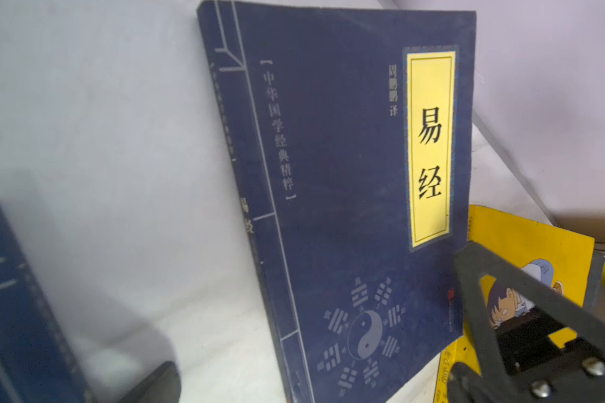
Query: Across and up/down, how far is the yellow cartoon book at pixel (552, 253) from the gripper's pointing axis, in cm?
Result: Right 20.8 cm, down 3.7 cm
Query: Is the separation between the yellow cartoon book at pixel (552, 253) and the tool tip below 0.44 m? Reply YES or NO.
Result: YES
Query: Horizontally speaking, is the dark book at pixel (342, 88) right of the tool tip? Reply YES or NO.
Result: YES
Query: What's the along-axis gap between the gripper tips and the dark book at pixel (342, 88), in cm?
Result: Approximately 6.3 cm
